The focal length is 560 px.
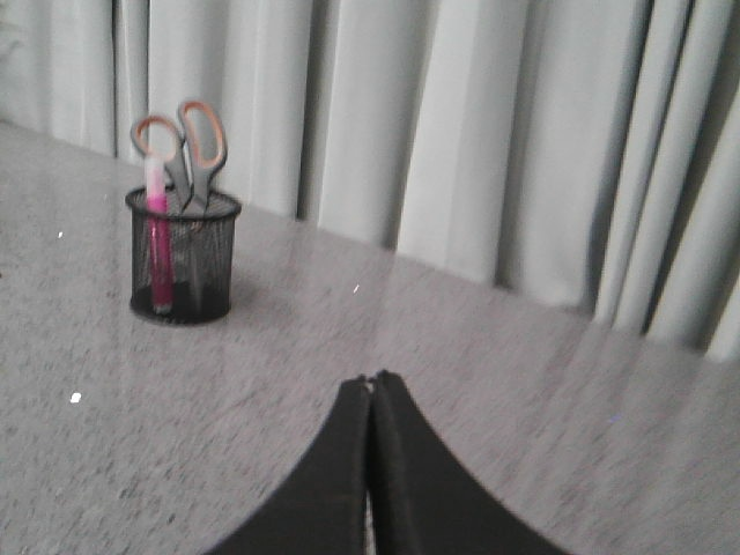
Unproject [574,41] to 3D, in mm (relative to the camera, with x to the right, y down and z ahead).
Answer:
(211, -237, 604)

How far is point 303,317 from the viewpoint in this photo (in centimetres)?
51.4

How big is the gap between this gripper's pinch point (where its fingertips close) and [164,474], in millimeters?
244

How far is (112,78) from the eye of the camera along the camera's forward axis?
88.4 centimetres

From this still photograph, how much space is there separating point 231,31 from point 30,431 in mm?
610

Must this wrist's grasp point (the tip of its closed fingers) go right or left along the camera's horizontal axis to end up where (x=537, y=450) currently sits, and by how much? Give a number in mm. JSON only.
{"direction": "right", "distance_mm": 111}

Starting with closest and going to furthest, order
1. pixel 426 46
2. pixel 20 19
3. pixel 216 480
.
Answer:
1. pixel 216 480
2. pixel 426 46
3. pixel 20 19

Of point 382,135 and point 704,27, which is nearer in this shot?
point 704,27

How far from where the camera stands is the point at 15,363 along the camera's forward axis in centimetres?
38.4

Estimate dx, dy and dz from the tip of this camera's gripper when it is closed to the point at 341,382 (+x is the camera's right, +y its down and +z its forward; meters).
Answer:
(-0.025, 0.056, 0.310)

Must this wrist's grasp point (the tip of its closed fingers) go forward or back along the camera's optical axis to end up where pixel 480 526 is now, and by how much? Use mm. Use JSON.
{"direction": "back", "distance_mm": 53}

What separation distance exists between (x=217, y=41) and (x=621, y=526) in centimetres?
73.4

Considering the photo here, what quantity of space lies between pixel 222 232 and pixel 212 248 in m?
0.01

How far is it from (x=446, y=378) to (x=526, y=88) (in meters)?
0.36

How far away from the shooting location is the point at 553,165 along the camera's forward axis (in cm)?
64.7

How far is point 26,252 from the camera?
54.0 cm

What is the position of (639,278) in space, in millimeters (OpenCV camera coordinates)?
(286, 14, 614)

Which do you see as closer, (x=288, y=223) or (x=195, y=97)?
(x=288, y=223)

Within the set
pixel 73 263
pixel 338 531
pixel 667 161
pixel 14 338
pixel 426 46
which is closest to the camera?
pixel 338 531

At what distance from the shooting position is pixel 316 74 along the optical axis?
0.75m

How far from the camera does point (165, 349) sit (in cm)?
42.8

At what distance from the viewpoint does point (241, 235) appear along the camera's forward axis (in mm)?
674

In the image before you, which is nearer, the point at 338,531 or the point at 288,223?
the point at 338,531

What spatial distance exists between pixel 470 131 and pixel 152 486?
47.4cm

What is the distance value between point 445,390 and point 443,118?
13.10 inches

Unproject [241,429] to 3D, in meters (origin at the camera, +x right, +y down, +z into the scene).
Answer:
(-0.084, 0.104, 0.359)

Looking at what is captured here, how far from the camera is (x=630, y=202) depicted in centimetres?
59.5
